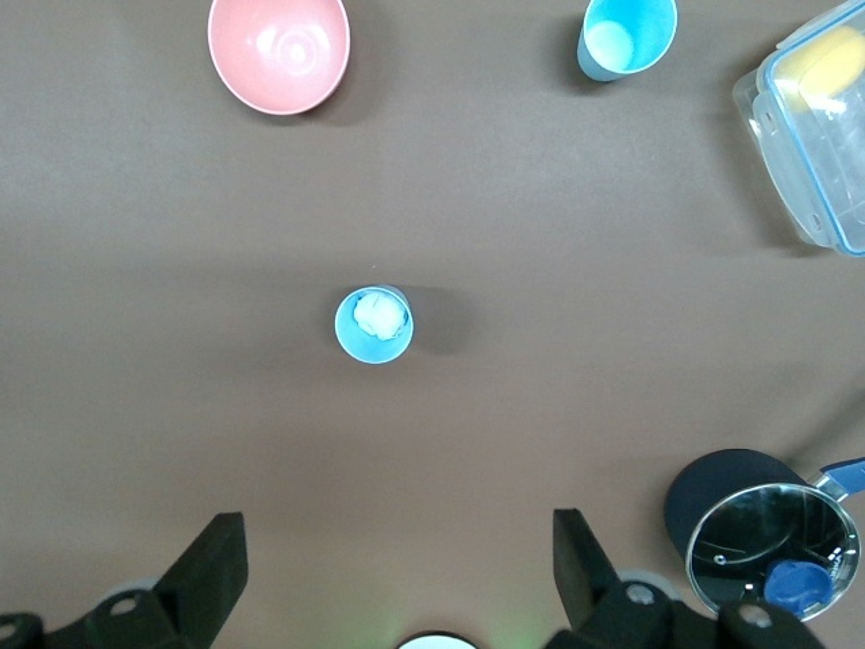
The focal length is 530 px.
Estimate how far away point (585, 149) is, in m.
0.530
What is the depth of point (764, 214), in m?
0.532
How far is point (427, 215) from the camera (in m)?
0.559
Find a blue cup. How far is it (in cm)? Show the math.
Position in the image: (373, 323)
Endpoints: (374, 285), (374, 363)
Apparent size = 363 − 285 = 78 px
True size ≈ 8.3 cm
Distance from the camera = focal length × true size ÷ apparent size = 530 × 8.3 ÷ 78 = 56.4 cm
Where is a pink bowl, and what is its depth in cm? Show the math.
Position in the image: (277, 50)
Endpoints: (212, 57), (348, 57)
Apparent size = 348 − 212 = 136 px
True size ≈ 12.9 cm
Distance from the camera = focal length × true size ÷ apparent size = 530 × 12.9 ÷ 136 = 50.3 cm
